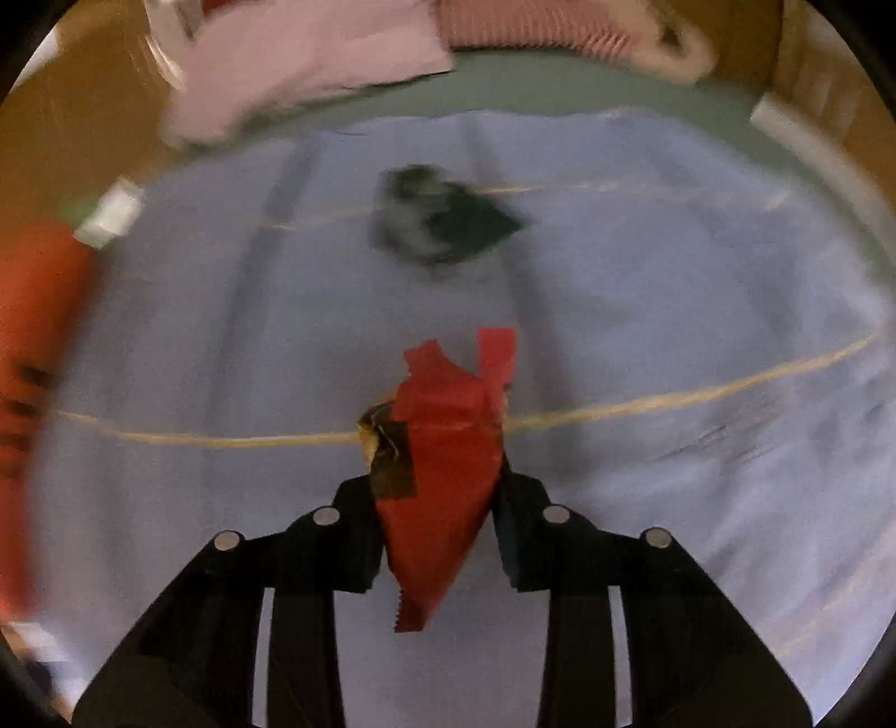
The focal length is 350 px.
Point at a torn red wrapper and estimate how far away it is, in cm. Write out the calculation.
Position in the image: (448, 448)
Endpoints: (369, 470), (496, 485)
Size in the image = sqrt((496 - 369)^2 + (485 - 470)^2) = 128 px
Actual size ≈ 3.6 cm
Depth = focal length * actual size / size in the image = 350 * 3.6 / 128 = 9.8 cm
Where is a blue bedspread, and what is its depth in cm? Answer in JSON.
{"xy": [672, 314], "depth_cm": 14.3}
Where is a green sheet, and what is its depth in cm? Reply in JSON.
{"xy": [560, 90], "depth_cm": 29.3}
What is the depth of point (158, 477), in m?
0.14
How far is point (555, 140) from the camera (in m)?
0.23
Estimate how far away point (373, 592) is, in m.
0.11
